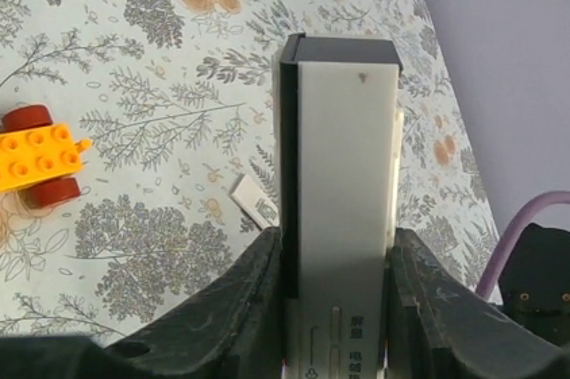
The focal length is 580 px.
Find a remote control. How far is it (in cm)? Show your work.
Location: (339, 147)
Endpoints: (282, 259), (385, 259)
Apparent span = 385 - 282 = 103 px
Actual span ≈ 2.1 cm
Distance = focal length · actual span / apparent span = 580 · 2.1 / 103 = 11.8 cm
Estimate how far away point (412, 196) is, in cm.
73.7
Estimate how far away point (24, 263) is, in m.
0.349
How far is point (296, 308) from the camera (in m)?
0.123
